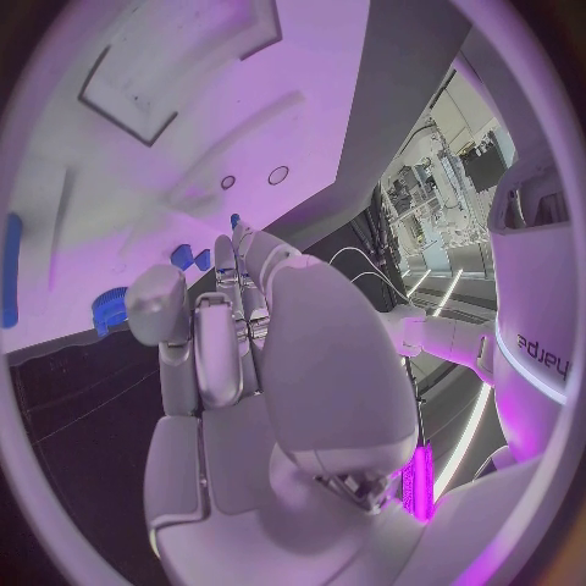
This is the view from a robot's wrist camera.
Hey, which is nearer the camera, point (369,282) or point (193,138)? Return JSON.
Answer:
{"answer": "point (193,138)"}
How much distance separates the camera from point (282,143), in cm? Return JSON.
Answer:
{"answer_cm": 11.3}
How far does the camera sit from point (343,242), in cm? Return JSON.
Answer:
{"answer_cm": 63.1}
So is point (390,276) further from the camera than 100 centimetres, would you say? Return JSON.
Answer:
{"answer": false}
